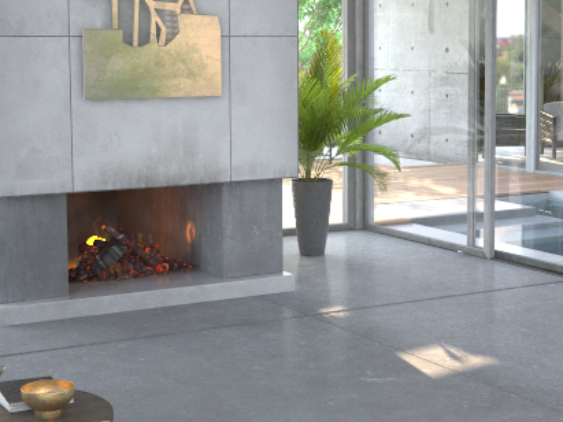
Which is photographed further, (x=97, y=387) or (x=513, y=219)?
(x=513, y=219)

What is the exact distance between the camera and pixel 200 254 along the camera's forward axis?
27.6 feet

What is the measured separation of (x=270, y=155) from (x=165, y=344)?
5.71 ft

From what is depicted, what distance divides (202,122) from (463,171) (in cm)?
267

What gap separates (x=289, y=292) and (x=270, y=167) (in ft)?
2.80

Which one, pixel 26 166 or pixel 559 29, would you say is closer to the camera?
pixel 26 166

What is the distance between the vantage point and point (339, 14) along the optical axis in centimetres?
1063

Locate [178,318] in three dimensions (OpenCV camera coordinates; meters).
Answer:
(-0.62, 0.65, 7.45)

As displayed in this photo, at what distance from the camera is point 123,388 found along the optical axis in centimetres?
596

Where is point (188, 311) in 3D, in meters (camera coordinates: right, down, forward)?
(-0.58, 0.63, 7.63)

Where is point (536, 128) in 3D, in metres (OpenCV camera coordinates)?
(1.88, -0.61, 8.88)

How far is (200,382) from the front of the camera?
6033 mm

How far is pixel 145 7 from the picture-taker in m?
7.46

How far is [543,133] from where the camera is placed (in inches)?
347

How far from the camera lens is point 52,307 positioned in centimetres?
743

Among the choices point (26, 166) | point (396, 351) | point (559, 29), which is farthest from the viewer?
point (559, 29)

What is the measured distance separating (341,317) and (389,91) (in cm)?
346

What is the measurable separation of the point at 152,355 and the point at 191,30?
2.17 metres

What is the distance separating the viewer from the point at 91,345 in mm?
6797

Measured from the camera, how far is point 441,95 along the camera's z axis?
32.0 ft

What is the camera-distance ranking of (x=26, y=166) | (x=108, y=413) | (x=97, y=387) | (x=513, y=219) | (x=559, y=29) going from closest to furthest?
1. (x=108, y=413)
2. (x=97, y=387)
3. (x=26, y=166)
4. (x=559, y=29)
5. (x=513, y=219)

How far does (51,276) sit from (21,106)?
108 cm

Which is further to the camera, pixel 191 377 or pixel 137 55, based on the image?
pixel 137 55
